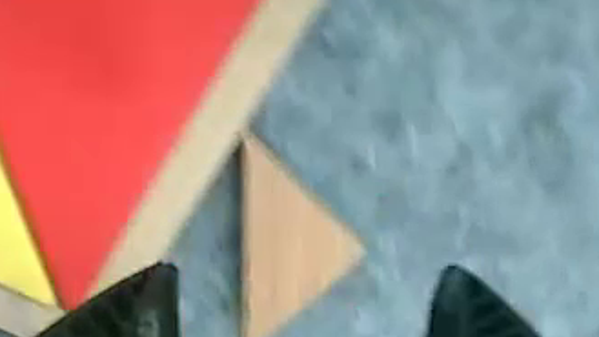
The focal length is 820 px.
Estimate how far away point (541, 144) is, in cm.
16.3
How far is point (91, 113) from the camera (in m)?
0.152
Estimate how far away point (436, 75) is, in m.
0.159
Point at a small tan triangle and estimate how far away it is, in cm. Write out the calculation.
Pixel: (286, 241)
Endpoints: (242, 243), (360, 241)
Apparent size = √((360 − 242)² + (243 − 241)²) = 118 px
Real size ≈ 2.4 cm
Distance = focal length × real size ÷ apparent size = 820 × 2.4 ÷ 118 = 16.7 cm
